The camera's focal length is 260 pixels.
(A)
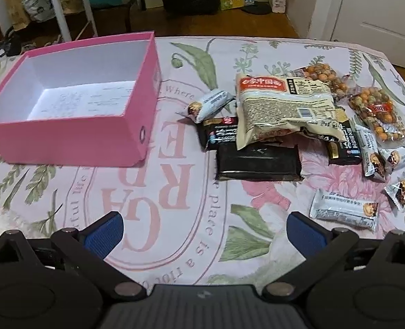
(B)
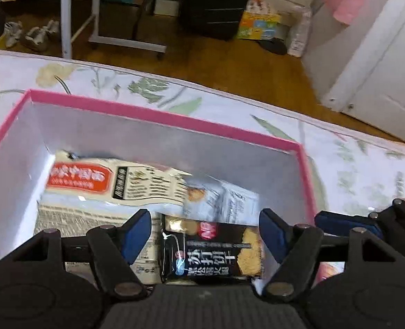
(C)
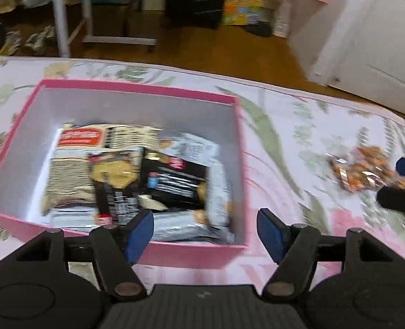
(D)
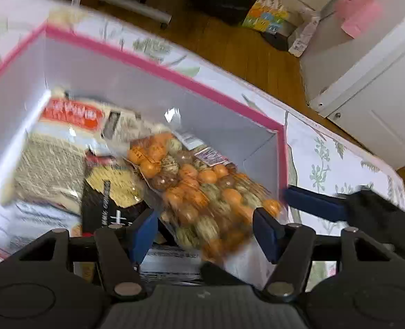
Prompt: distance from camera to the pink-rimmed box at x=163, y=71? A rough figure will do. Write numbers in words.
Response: nine inches

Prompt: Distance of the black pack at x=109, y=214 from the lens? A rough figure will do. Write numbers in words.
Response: eight inches

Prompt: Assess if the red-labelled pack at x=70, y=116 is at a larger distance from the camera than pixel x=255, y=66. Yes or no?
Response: no

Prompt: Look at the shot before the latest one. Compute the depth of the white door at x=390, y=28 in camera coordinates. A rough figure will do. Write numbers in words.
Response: thirty-eight inches

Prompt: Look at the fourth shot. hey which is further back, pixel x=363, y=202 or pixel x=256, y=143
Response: pixel x=256, y=143

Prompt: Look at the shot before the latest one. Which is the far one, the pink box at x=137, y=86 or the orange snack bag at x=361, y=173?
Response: the orange snack bag

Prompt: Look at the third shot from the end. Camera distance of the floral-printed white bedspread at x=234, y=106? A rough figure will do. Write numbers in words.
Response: seventeen inches

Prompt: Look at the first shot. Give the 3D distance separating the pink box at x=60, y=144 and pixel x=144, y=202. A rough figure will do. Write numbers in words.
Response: six inches

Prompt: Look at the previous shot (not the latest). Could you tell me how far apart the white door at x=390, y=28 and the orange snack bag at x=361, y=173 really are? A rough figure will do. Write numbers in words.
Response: forty-five inches

